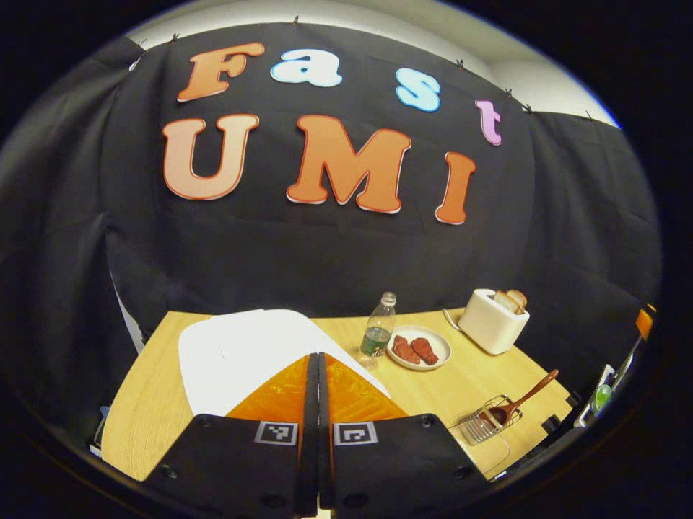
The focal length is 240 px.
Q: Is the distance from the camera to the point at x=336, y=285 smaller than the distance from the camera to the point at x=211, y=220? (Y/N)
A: N
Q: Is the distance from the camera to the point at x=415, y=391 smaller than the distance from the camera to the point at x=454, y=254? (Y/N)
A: Y
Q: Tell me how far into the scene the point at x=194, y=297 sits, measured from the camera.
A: 0.660 metres
